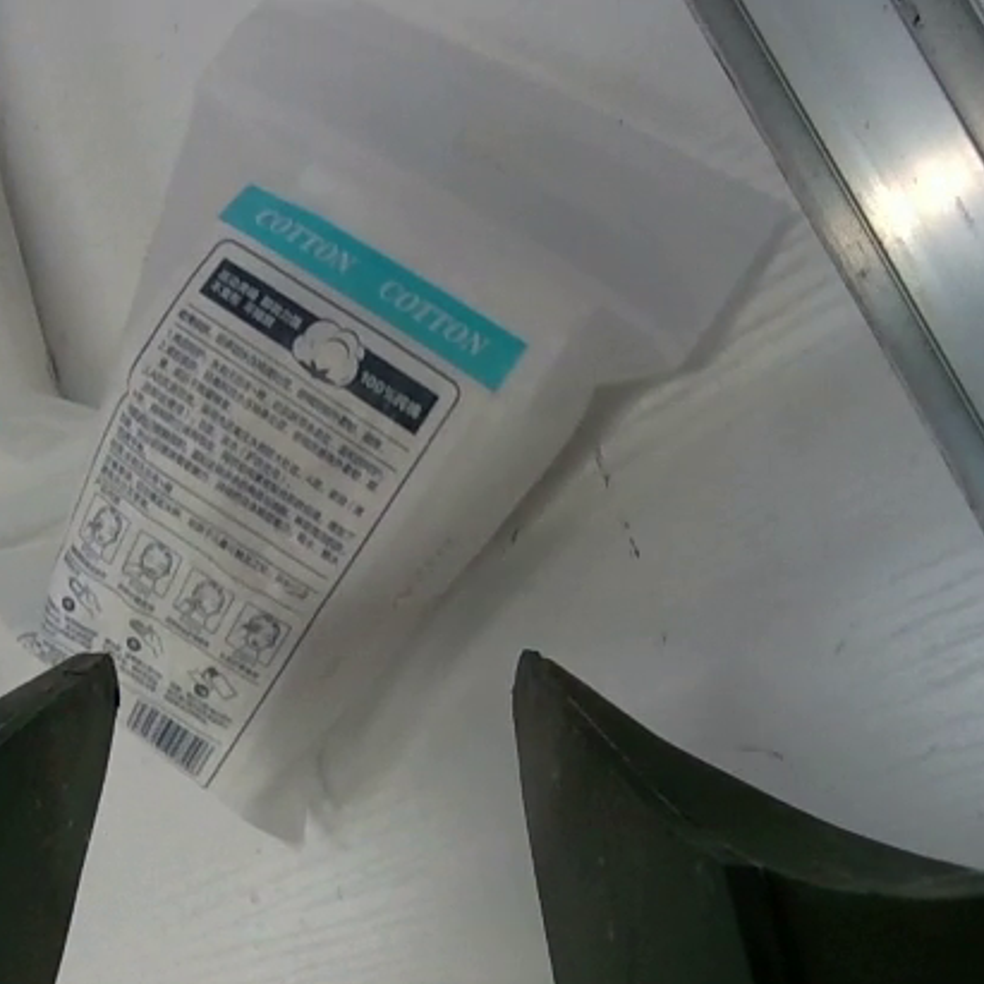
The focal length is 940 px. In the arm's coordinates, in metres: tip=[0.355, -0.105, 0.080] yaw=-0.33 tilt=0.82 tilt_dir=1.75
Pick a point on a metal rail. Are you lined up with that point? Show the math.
Metal rail: pixel (927, 274)
Where the gripper would land if lowered vertically: (428, 617)
Gap right in the image ≈ 0.082 m
Gap up in the image ≈ 0.065 m
Image right, in the arm's axes = (cos(yaw), sin(yaw)) = (cos(-0.33), sin(-0.33)) = (0.946, -0.324)
Image up, in the arm's axes = (-sin(yaw), cos(yaw)) = (0.324, 0.946)
Move = gap right × image right + gap up × image up = 0.082 × (0.946, -0.324) + 0.065 × (0.324, 0.946) = (0.099, 0.035) m
Target = tip + move = (0.355, -0.105) + (0.099, 0.035) = (0.454, -0.070) m
Length of the move = √(0.099² + 0.035²) = 0.105 m
Lined up (within 0.02 m)? 0.105 ≥ 0.02, so no
